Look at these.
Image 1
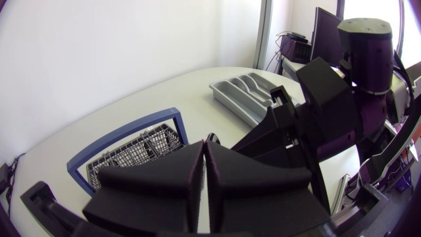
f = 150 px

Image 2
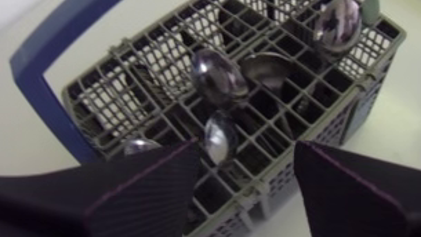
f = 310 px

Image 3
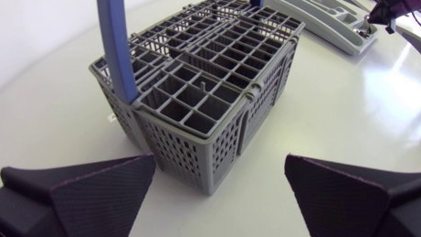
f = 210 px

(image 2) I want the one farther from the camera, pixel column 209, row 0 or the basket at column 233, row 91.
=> pixel column 209, row 0
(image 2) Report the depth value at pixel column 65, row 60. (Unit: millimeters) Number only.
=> 411
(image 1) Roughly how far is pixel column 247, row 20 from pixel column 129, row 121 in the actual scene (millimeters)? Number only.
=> 1054
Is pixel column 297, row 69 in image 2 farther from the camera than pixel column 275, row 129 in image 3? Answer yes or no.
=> No
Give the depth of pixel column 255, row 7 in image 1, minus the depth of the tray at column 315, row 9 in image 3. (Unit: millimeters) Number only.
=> 499
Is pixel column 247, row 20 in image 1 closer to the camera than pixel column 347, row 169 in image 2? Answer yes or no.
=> No
